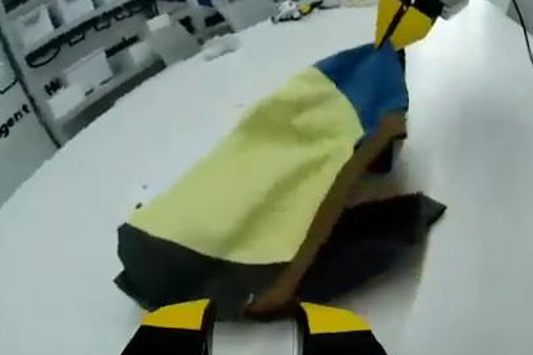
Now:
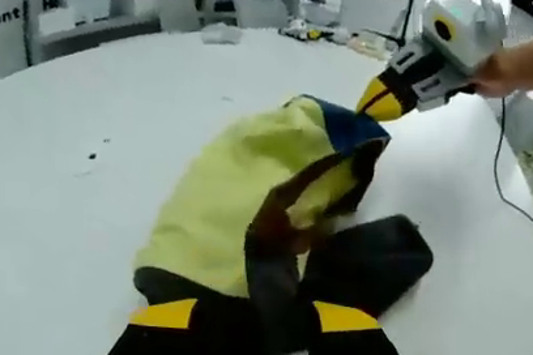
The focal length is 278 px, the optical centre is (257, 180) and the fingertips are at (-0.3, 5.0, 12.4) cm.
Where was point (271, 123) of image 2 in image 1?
[269, 103]
